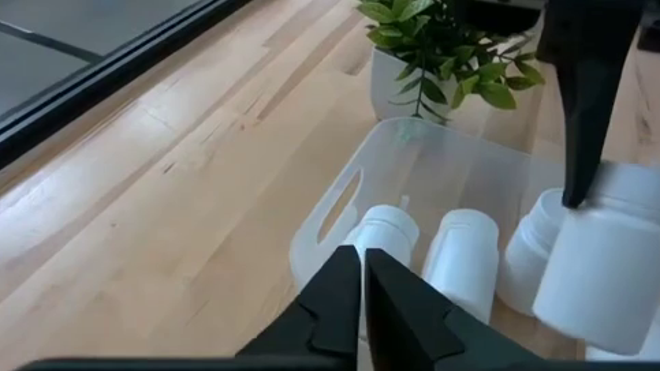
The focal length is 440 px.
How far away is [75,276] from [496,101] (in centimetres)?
29.5

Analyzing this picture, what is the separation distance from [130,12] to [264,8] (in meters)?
2.288

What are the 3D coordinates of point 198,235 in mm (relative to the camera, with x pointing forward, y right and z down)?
(298, -89, 34)

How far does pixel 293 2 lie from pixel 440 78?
1.049ft

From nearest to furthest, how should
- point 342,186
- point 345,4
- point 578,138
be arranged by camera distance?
1. point 578,138
2. point 342,186
3. point 345,4

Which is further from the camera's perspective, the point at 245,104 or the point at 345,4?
the point at 345,4

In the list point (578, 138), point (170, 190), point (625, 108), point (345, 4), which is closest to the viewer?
point (578, 138)

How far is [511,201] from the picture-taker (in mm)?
338

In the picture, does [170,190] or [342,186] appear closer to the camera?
[342,186]

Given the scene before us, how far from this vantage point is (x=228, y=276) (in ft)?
0.908

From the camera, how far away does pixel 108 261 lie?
279mm

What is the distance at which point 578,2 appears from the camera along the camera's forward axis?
16.6cm

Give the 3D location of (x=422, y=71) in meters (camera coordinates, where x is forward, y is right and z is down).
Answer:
(0.325, 0.068, -0.083)

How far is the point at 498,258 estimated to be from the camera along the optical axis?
258 millimetres

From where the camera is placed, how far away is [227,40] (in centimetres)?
49.0

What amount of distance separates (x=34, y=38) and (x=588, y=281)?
2699mm

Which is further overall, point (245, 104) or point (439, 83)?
point (245, 104)

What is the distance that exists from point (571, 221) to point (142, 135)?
32.2cm

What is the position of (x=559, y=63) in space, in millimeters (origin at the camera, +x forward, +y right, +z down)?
(179, 92, -49)

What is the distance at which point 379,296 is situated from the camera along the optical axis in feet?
0.277

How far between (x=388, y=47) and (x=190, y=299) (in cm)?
22.2

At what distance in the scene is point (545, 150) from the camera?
38.6cm

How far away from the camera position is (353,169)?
248 millimetres
